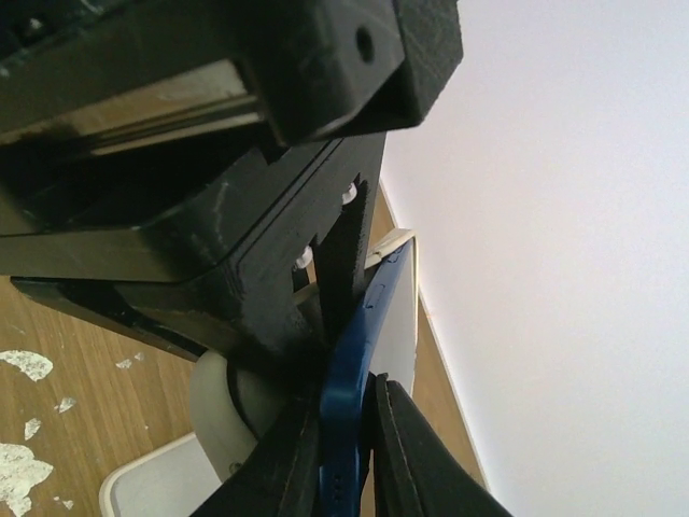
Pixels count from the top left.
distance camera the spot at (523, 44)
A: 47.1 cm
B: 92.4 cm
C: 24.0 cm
A: 47.1 cm

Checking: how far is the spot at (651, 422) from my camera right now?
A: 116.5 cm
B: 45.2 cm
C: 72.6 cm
B: 45.2 cm

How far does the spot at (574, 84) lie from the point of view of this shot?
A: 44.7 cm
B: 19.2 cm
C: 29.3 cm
A: 44.7 cm

